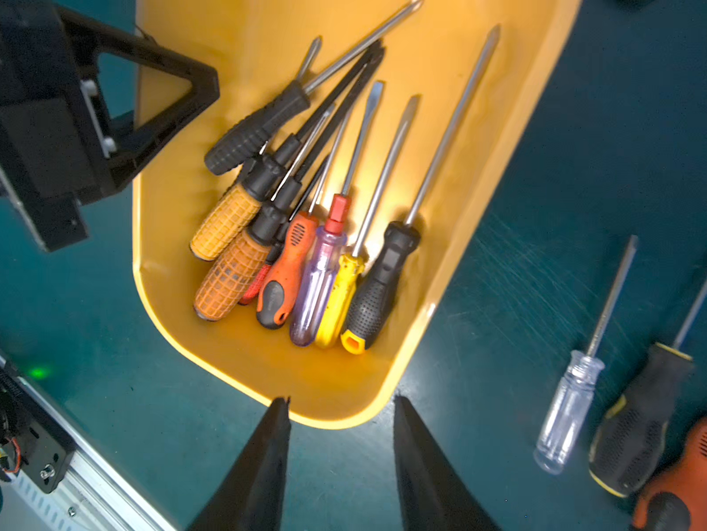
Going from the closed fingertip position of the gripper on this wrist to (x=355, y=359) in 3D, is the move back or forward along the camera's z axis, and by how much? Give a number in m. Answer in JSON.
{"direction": "forward", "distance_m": 0.102}

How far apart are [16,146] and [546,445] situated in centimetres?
29.8

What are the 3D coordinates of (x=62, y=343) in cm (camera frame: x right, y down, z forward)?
(-30.0, 7.5, 28.4)

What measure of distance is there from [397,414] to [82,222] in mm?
125

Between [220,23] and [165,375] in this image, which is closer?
[220,23]

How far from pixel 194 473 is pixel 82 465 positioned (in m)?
0.147

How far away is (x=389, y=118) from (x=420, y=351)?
145 millimetres

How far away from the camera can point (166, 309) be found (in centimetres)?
18.1

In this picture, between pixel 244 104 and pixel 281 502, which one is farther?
pixel 244 104

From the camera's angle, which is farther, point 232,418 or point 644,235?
point 232,418

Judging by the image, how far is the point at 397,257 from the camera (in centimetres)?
17.7

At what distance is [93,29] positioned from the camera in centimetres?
9.8

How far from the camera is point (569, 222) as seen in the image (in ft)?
0.619

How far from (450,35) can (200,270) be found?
204mm

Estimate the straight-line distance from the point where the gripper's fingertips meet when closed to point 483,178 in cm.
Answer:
9.7

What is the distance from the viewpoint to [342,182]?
0.622 feet

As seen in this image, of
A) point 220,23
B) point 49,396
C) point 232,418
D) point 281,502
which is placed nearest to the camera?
point 281,502

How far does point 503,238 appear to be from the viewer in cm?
19.6

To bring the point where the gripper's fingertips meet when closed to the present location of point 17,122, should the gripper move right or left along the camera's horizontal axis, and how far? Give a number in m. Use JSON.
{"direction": "left", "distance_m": 0.092}

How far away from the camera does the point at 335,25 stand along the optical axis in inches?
6.58

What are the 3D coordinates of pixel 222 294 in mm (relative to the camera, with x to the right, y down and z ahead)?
(-84, 17, 185)

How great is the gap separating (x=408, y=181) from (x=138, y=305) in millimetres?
256

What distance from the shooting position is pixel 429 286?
131 mm

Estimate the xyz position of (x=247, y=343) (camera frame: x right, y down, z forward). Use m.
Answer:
(-0.072, 0.048, 0.195)

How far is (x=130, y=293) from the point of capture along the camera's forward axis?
0.258m

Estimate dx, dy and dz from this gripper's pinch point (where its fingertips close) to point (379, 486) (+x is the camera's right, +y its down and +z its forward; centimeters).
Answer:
(2.6, 11.2, 14.2)

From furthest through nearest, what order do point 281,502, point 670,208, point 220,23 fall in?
1. point 670,208
2. point 220,23
3. point 281,502
